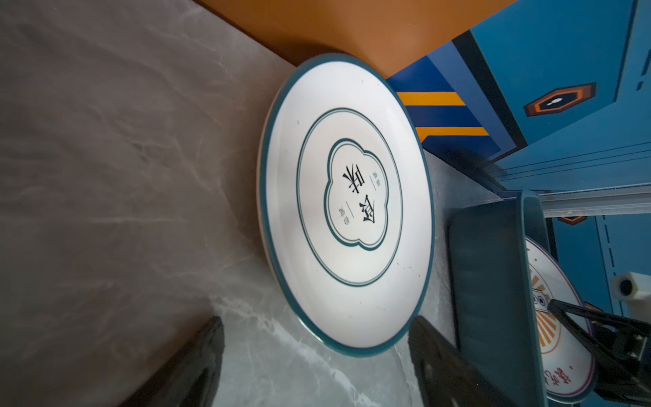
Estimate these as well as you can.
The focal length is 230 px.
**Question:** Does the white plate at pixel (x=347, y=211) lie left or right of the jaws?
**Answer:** right

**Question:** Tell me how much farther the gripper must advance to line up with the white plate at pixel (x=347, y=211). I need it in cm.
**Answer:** around 7.2 centimetres

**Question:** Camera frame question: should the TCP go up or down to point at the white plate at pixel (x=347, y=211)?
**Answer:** up

